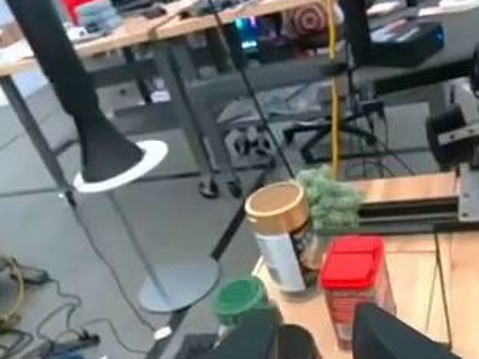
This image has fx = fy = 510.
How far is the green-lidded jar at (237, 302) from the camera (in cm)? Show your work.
True span ~ 4.1 cm
Edges: (216, 314), (265, 289)
Span in pixels = sqrt((265 - 216)**2 + (314 - 289)**2) = 55 px
Distance from the camera = focal length * true span / span in pixels = 510 * 4.1 / 55 = 38.0 cm
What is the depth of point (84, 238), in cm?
299.8
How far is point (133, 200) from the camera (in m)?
3.29
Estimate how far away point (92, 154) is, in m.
1.96
